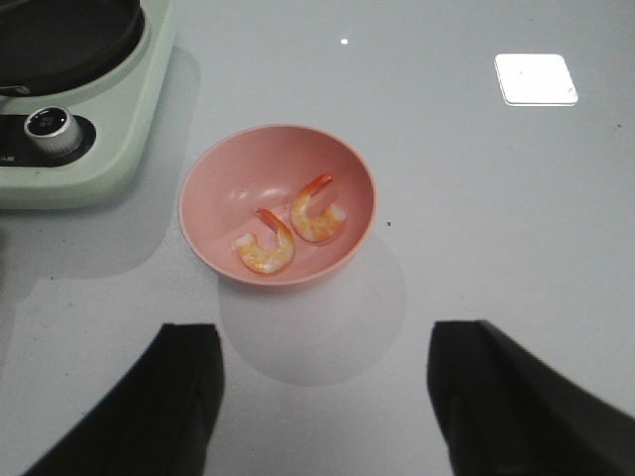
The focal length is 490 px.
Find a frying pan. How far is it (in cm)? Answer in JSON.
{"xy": [58, 44], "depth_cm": 42.2}
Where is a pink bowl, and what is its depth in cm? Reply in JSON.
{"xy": [256, 168], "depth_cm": 37.7}
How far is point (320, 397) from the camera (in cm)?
31.8
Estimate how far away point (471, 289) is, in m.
0.357
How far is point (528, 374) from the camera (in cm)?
8.6
